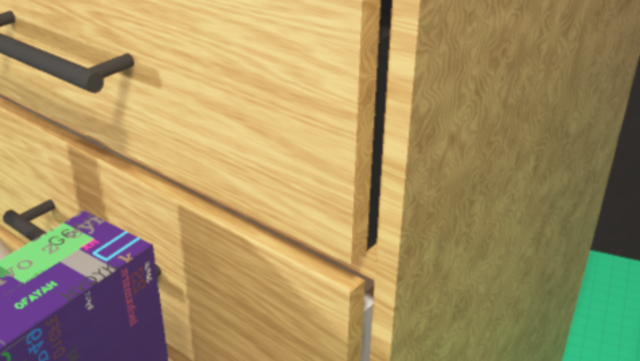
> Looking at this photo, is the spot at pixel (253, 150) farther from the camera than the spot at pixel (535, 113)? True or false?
False.
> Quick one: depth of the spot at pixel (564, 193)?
50.1 centimetres.
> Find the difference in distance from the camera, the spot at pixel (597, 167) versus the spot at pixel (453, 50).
23.0 centimetres.
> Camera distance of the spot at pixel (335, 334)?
37.1 centimetres.
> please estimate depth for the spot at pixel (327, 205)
33.6 centimetres.
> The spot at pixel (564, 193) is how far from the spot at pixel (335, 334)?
20.8 centimetres.
